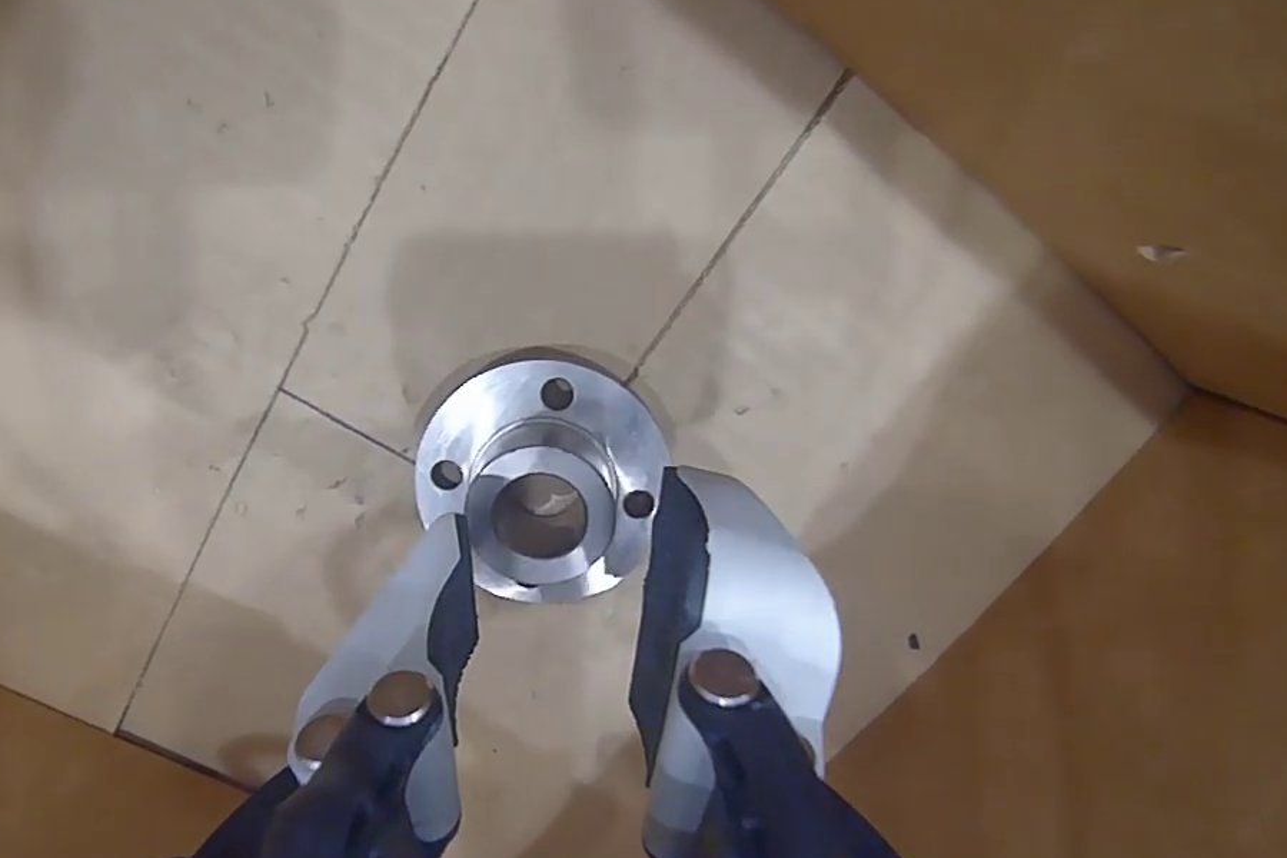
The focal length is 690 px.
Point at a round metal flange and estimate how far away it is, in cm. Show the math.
Position in the image: (554, 459)
Endpoints: (511, 597), (563, 358)
Size in the image = √((563 − 511)² + (597 − 358)²) = 245 px
Physical size ≈ 5.3 cm
Depth = focal length × physical size ÷ size in the image = 690 × 5.3 ÷ 245 = 14.9 cm
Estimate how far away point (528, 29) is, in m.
0.12
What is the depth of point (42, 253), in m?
0.13
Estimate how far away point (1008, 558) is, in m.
0.17
